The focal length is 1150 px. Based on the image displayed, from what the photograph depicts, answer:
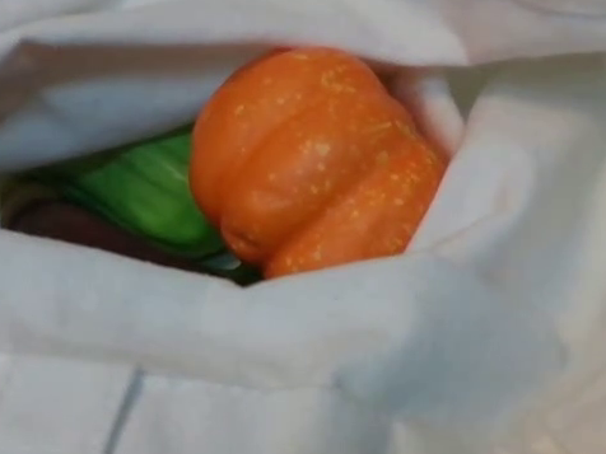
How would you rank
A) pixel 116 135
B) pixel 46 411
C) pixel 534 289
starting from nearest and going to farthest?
pixel 46 411 → pixel 534 289 → pixel 116 135

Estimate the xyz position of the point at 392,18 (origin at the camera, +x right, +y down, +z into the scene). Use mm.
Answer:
(22, -51, 293)

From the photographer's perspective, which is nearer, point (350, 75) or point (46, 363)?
point (46, 363)

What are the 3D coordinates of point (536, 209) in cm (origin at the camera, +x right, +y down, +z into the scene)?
(5.2, -0.4, 26.8)

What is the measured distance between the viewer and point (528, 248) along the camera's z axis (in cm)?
26.1

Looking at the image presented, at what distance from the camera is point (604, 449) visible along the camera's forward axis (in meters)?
0.227

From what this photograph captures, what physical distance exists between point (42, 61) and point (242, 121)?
0.053 metres

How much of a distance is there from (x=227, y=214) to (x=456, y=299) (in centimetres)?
6.9

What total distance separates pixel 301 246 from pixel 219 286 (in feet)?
0.148

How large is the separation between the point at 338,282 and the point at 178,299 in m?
0.032

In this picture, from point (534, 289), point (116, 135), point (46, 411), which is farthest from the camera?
point (116, 135)

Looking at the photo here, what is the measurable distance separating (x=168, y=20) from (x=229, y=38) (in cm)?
1.6

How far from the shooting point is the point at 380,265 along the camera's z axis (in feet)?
0.761

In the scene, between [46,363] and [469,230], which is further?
[469,230]

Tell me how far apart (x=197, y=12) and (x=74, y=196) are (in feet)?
0.226

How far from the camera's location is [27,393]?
205mm

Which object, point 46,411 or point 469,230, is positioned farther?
point 469,230

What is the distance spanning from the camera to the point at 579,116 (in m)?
0.284

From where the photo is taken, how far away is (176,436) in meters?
0.204

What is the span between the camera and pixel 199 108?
0.306m

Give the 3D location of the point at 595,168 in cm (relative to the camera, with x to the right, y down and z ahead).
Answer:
(6.7, -1.3, 27.8)

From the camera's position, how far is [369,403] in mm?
221

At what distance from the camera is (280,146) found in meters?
0.273
